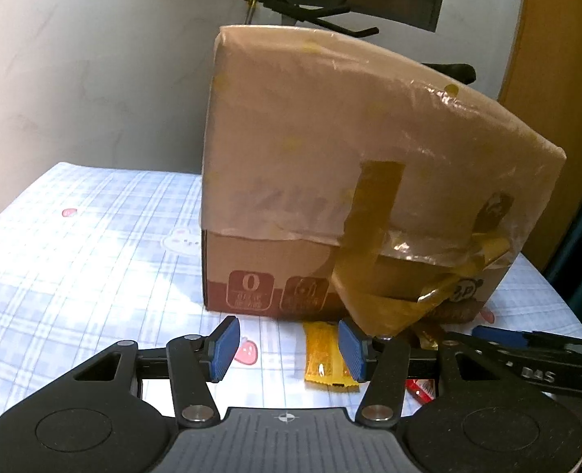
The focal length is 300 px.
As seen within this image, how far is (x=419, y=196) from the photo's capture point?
0.20 metres

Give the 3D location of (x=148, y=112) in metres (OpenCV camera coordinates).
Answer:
(-0.578, -0.508, 1.069)

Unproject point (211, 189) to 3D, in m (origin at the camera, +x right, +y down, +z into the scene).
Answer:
(-0.050, -0.030, 0.187)

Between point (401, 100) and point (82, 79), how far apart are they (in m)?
1.06

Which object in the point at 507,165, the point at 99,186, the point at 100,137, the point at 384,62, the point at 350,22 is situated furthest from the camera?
the point at 350,22

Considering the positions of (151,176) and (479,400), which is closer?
(479,400)

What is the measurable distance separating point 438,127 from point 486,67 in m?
1.16

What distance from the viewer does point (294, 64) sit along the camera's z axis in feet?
0.47

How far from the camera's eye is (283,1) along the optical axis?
961mm

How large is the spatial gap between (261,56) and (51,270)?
29.7cm

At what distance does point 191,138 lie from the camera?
1362mm

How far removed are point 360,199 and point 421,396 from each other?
0.17m

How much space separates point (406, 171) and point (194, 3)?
1329 millimetres

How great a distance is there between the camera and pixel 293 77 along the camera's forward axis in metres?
0.15

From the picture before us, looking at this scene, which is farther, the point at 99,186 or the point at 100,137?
the point at 100,137

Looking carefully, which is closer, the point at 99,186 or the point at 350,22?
the point at 99,186

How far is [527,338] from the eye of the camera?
210 mm

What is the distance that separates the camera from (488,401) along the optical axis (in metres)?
0.05

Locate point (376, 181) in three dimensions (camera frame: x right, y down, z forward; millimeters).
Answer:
(55, -35, 188)

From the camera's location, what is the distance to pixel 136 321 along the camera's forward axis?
23.5cm

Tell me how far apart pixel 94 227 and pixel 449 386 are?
1.283 ft

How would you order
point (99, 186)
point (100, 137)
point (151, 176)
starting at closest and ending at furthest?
1. point (99, 186)
2. point (151, 176)
3. point (100, 137)

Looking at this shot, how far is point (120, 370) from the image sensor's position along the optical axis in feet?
0.23
